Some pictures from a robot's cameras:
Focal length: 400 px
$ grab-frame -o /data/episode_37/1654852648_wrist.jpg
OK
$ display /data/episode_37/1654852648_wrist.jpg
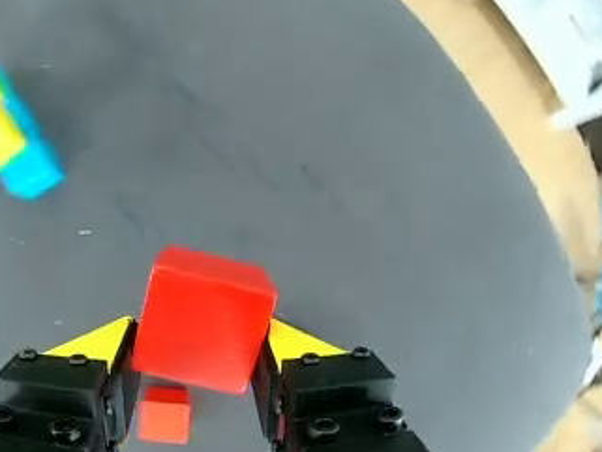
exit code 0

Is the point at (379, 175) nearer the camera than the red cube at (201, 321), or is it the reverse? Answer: the red cube at (201, 321)
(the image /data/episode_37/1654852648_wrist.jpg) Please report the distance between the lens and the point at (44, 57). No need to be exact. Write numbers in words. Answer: two hundred thirty-seven millimetres
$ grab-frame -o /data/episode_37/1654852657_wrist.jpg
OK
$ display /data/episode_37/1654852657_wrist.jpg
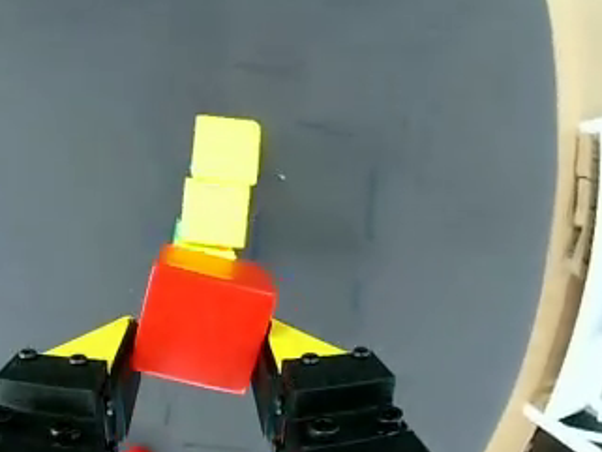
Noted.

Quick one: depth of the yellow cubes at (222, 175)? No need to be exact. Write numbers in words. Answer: one hundred eighty-three millimetres
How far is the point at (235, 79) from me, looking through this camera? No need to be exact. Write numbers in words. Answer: two hundred sixty-five millimetres
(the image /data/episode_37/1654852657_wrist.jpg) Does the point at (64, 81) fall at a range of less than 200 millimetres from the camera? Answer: no
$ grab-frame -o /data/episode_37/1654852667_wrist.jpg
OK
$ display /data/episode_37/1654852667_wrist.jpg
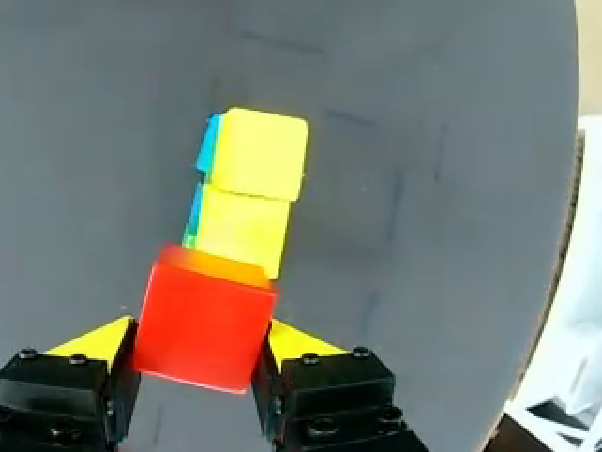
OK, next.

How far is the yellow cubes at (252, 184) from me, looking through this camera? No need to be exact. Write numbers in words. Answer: one hundred thirty-nine millimetres
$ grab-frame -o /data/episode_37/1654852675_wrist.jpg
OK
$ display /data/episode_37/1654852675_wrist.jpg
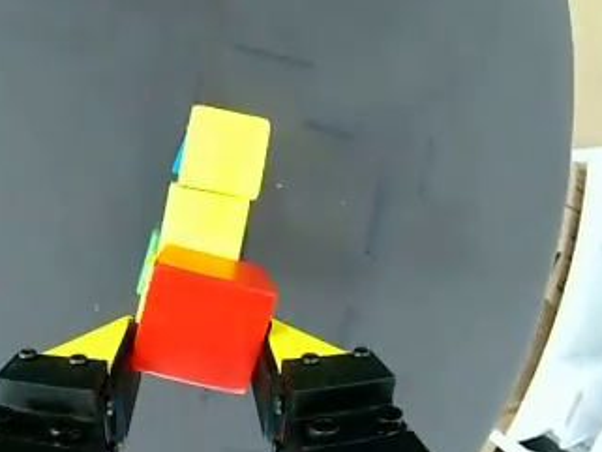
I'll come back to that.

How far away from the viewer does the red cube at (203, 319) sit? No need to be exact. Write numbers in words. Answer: ninety millimetres
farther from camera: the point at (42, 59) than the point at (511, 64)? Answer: no
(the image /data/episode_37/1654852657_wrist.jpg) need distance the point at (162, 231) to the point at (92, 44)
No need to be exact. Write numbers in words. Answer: one hundred forty-nine millimetres
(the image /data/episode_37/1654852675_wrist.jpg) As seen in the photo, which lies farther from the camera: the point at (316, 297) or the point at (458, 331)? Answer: the point at (458, 331)
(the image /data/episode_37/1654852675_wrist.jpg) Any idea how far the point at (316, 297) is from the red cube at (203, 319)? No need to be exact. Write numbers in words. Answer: one hundred sixty-eight millimetres
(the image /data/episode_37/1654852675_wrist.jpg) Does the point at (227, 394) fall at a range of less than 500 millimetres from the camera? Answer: yes
